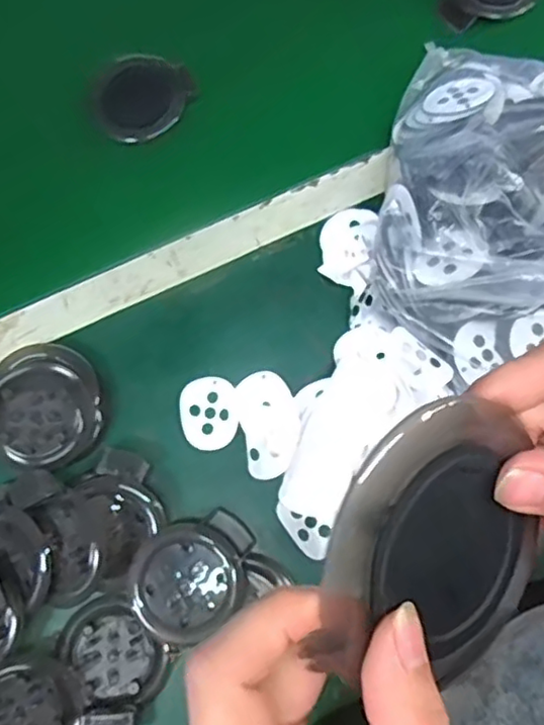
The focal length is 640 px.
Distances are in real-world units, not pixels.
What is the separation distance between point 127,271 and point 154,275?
0.083ft

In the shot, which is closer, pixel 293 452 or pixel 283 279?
pixel 293 452

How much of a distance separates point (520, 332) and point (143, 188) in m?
0.570

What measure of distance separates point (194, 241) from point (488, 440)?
450mm

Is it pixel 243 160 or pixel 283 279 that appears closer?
pixel 283 279

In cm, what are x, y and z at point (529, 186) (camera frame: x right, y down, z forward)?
(21.5, -14.7, 53.2)

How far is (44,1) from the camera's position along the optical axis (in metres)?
0.744

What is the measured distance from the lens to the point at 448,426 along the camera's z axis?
178mm

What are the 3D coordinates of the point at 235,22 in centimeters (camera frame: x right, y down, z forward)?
(-4.6, -42.2, 79.6)

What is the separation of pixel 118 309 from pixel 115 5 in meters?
0.413

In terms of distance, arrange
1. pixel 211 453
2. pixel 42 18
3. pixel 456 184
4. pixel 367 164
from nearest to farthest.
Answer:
pixel 456 184
pixel 211 453
pixel 367 164
pixel 42 18

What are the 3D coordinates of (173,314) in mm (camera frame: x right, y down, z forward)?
(-89, -43, 584)

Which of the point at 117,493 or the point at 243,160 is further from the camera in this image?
the point at 243,160

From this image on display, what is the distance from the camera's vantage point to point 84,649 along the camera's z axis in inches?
20.30

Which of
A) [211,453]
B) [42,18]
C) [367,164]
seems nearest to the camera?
[211,453]

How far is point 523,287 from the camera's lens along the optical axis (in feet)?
1.553

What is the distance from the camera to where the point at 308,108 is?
86.8 cm

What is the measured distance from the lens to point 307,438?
538 millimetres

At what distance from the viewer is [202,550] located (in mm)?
514

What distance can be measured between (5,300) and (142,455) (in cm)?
41.7

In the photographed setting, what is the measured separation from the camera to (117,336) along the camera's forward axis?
0.578 m

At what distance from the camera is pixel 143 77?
0.609m

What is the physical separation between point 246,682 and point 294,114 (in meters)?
0.834
